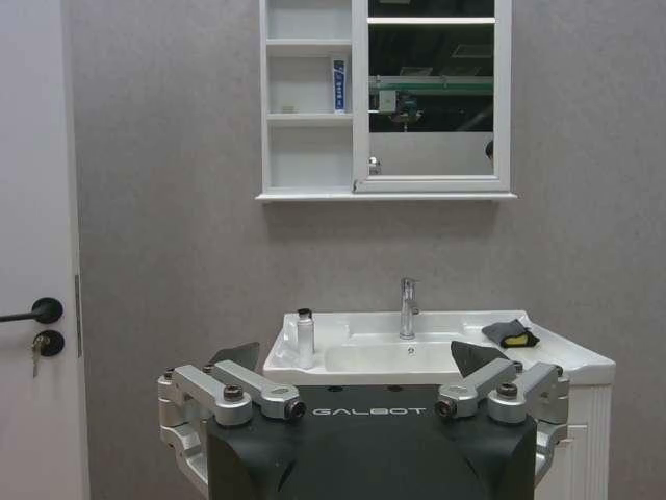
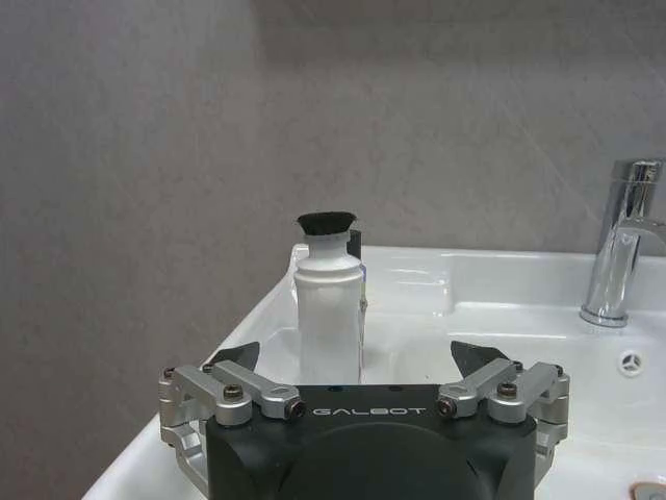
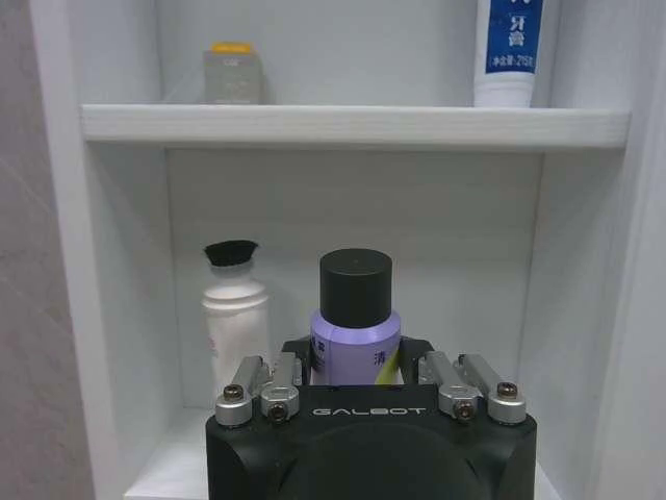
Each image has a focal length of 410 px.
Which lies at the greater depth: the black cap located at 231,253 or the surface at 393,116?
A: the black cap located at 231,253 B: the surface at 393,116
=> A
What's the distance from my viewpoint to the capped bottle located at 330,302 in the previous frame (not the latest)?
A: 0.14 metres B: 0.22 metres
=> B
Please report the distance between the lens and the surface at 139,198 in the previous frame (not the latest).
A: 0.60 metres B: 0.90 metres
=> A
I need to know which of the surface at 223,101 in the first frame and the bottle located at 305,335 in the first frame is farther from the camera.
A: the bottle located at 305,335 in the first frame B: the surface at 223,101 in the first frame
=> B
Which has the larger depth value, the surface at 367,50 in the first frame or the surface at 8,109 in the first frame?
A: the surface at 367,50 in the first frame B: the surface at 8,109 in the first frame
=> A
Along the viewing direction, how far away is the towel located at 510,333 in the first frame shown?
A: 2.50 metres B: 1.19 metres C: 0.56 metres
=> B
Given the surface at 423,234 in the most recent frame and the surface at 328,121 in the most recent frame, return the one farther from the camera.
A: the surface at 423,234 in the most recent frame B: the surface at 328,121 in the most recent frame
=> A
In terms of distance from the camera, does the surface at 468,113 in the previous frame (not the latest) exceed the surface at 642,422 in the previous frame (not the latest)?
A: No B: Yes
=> B
